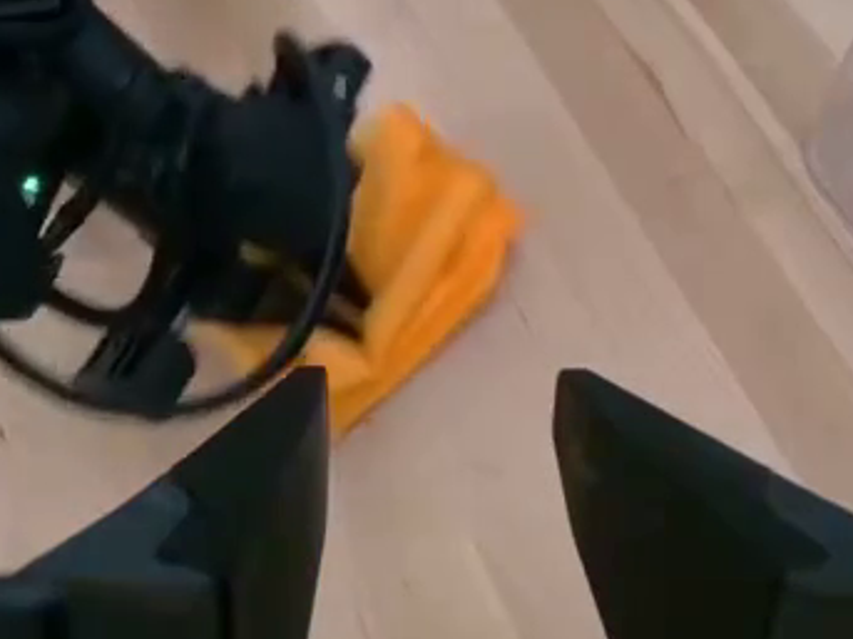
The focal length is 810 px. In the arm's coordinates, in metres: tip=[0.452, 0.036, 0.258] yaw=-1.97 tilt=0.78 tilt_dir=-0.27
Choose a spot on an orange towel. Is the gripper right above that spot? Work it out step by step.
Orange towel: at (431, 210)
Where the gripper would land: (495, 557)
Error right in the image ≈ -0.022 m
Error up in the image ≈ 0.155 m
Image right, in the arm's axes = (cos(yaw), sin(yaw)) = (cos(-1.97), sin(-1.97)) = (-0.389, -0.921)
Image up, in the arm's axes = (-sin(yaw), cos(yaw)) = (0.921, -0.389)
Move = error right · image right + error up · image up = -0.022 · (-0.389, -0.921) + 0.155 · (0.921, -0.389) = (0.151, -0.040) m
Goal = tip + move = (0.452, 0.036) + (0.151, -0.040) = (0.603, -0.004) m
Distance to move = √(0.151² + (-0.040)²) = 0.156 m
Lined up (within 0.02 m)? 0.156 ≥ 0.02, so no
